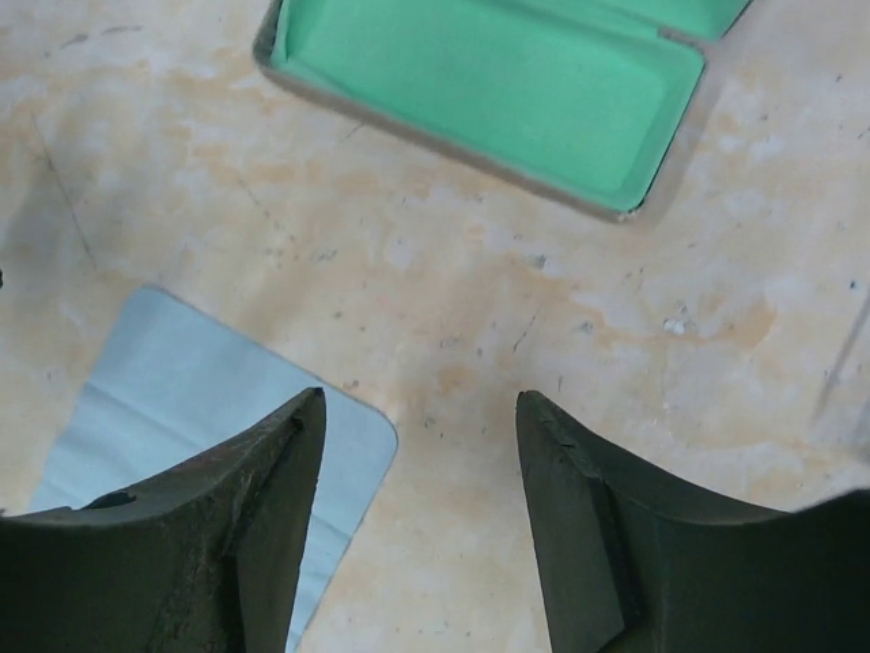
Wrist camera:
<question>Compute the distance along the gripper's forward axis from the finger tips to the light blue cloth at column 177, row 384.
Options: 25 mm | 92 mm | 48 mm</question>
<answer>48 mm</answer>
<question>Is the light blue cloth to the gripper's left or to its right?
Options: right | left</question>
<answer>left</answer>
